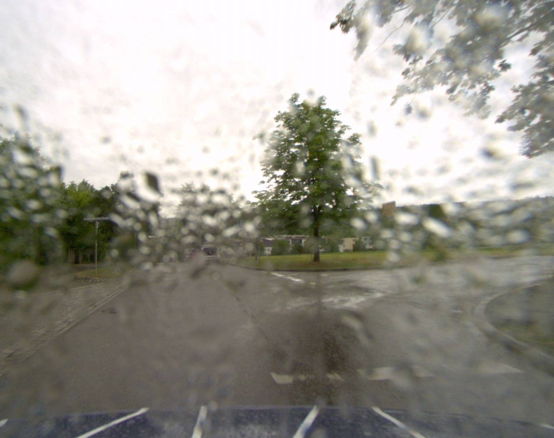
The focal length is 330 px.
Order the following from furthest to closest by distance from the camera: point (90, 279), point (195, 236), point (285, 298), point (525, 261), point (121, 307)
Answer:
point (195, 236)
point (525, 261)
point (90, 279)
point (285, 298)
point (121, 307)

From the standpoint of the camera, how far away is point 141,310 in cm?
755

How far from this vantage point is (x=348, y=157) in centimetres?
1969

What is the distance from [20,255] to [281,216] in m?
14.4

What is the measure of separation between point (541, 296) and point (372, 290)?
3578 millimetres

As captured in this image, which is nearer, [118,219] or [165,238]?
[118,219]

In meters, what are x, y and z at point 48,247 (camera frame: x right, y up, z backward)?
(-15.82, -1.88, -20.23)

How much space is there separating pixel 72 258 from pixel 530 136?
3088 cm

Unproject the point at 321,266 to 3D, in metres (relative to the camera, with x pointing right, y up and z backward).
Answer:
(2.05, -2.52, -18.17)

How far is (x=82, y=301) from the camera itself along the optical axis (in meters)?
8.87

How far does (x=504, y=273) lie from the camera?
13.8 m

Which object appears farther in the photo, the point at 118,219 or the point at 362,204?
the point at 118,219

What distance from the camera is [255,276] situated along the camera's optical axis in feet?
49.9

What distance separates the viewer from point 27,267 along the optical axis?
19.3 meters

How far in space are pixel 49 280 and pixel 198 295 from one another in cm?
944

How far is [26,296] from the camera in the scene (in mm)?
10309

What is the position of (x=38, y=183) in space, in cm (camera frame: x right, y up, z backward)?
(-1576, 246, -1940)

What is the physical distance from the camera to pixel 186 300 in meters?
9.00

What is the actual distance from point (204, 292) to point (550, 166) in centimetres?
836

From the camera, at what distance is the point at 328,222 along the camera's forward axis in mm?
20270

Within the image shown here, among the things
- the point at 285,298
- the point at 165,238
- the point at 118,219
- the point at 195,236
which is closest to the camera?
the point at 285,298

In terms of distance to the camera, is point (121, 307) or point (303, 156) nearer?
point (121, 307)

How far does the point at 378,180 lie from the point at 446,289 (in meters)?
7.69
